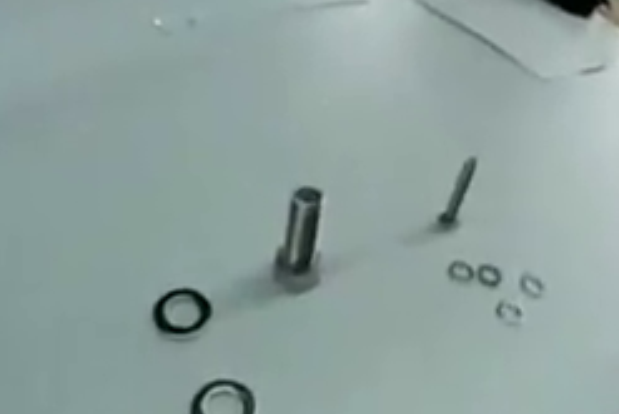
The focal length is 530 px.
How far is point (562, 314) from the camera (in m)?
0.342
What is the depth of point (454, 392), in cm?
29.9
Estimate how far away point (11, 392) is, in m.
0.271
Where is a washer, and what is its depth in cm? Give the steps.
Pixel: (216, 387)
Endpoints: (191, 410), (254, 410)
Apparent size = 254 - 191 = 63 px
True size ≈ 3.4 cm
Depth = focal length · true size / apparent size = 530 · 3.4 / 63 = 28.6 cm
